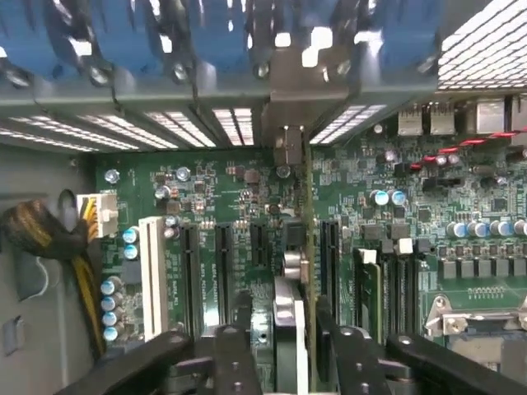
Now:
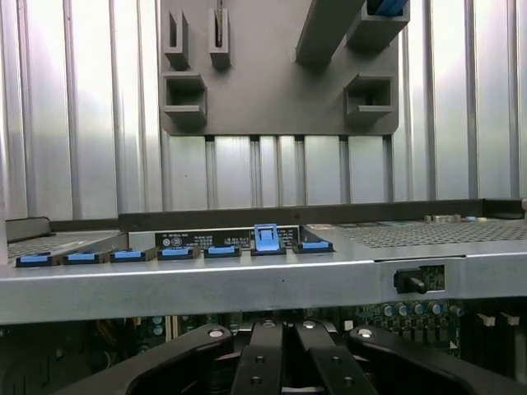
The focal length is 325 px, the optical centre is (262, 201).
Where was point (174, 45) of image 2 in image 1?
out of view
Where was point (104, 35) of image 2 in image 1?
out of view
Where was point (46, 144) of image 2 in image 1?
out of view
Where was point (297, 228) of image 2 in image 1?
hidden
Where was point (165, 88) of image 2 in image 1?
out of view
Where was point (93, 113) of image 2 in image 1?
out of view
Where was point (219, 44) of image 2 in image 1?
out of view
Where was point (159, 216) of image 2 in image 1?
hidden
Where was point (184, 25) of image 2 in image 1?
out of view
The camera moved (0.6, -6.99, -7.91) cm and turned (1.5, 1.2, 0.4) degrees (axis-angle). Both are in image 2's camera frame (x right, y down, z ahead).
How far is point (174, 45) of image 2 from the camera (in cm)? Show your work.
Same point in image 1: out of view, so can't triangulate
Depth ≈ 26.0 cm
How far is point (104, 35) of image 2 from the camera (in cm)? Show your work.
Same point in image 1: out of view, so can't triangulate
Depth ≈ 28.6 cm
